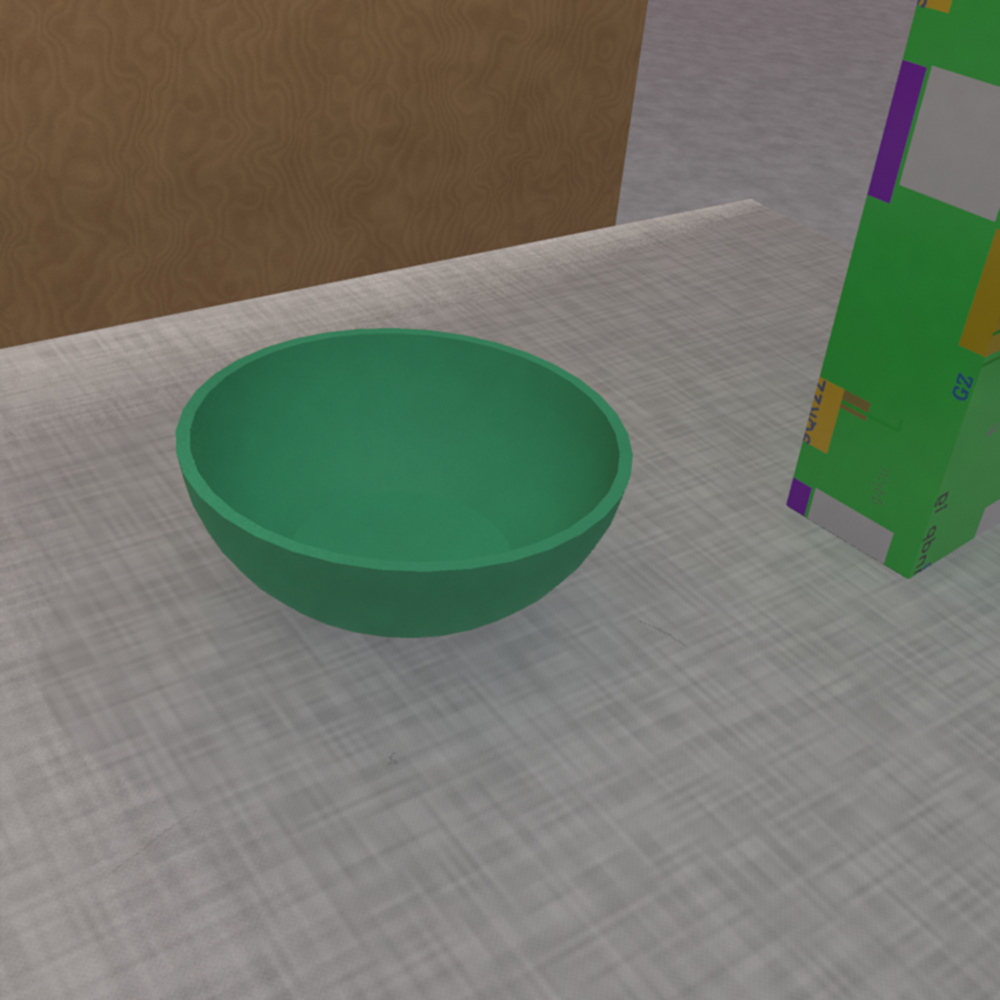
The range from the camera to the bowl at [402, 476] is 33 cm.
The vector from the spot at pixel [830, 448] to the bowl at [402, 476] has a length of 11 cm.
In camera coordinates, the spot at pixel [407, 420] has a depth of 33 cm.
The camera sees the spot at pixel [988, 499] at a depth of 33 cm.
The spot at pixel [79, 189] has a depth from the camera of 46 cm.
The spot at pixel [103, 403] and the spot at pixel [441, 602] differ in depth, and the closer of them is the spot at pixel [441, 602].
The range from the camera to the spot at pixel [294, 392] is 32 cm.
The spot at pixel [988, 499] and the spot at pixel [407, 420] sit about 15 cm from each other.
